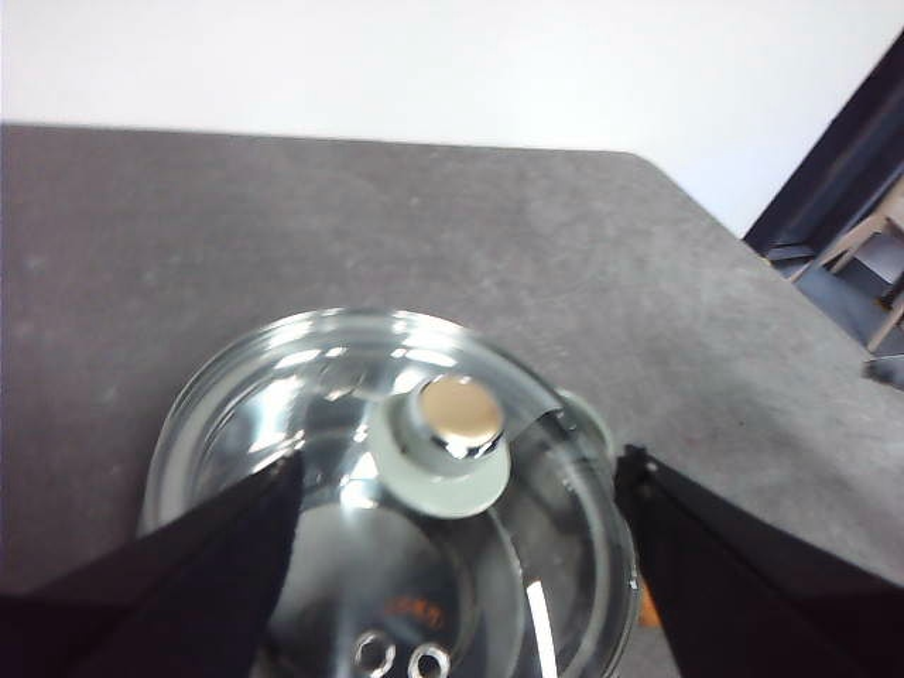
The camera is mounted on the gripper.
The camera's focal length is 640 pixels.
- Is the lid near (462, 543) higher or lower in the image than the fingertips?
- Lower
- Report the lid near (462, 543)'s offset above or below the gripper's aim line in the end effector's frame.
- Down: 19.6 centimeters
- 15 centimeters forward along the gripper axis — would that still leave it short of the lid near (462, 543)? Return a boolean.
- True
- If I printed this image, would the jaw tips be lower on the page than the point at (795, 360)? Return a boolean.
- True
